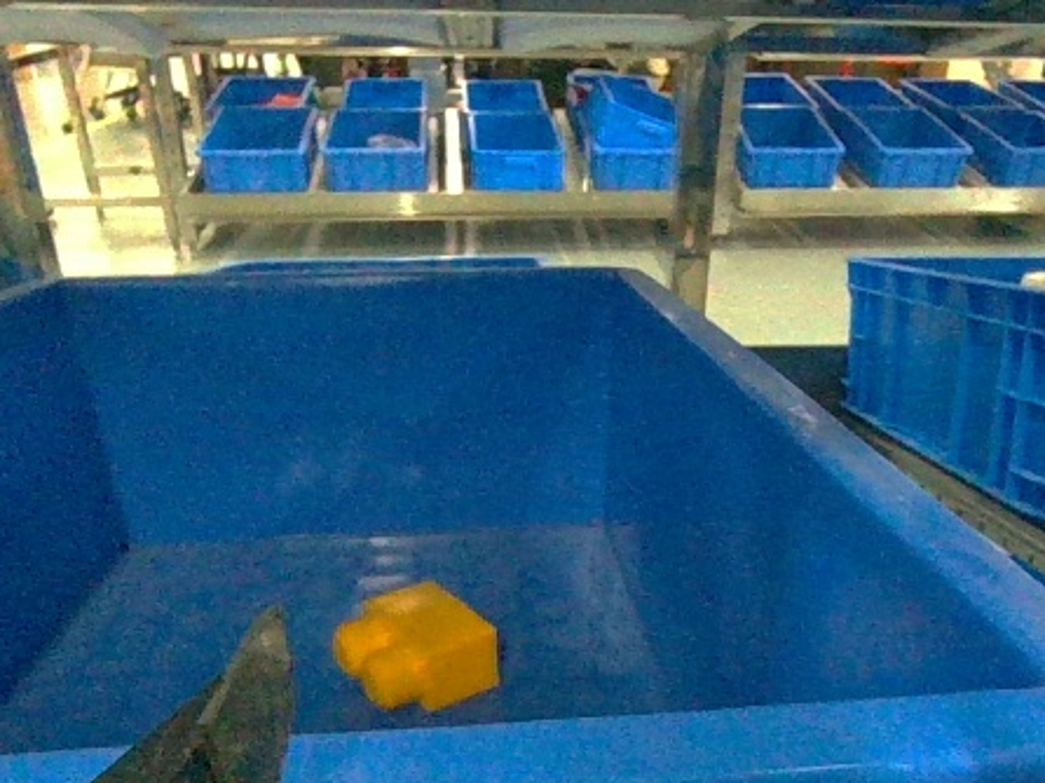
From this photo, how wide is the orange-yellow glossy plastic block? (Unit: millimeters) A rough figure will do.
69 mm
